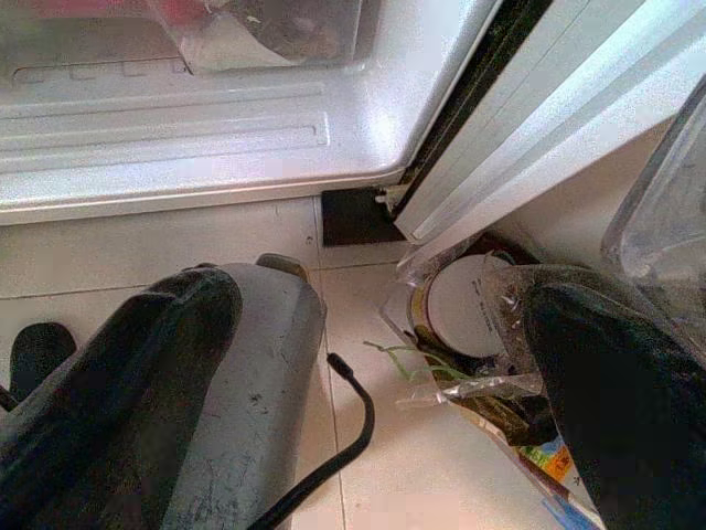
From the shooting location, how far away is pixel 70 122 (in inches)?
14.38

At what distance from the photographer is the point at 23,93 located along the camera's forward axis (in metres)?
0.368

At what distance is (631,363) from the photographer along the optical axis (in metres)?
0.069

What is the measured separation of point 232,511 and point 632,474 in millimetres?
73

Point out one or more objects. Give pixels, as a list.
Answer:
- floor tiles (143, 250)

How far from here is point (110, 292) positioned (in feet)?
1.682

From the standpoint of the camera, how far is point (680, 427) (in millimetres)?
57

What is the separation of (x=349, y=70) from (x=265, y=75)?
0.069 meters

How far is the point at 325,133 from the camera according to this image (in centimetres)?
36.4

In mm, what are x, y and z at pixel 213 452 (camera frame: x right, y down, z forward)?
(-31, 42, 98)

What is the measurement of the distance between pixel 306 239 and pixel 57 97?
0.849 feet

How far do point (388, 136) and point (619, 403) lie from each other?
30.6 centimetres

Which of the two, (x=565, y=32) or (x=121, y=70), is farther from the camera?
(x=121, y=70)

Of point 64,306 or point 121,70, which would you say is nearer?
point 121,70

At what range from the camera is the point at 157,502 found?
2.87 inches

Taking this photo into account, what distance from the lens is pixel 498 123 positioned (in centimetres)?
19.9

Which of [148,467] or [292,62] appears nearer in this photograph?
[148,467]

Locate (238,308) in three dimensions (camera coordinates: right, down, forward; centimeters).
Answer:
(-2.9, 1.2, 11.2)
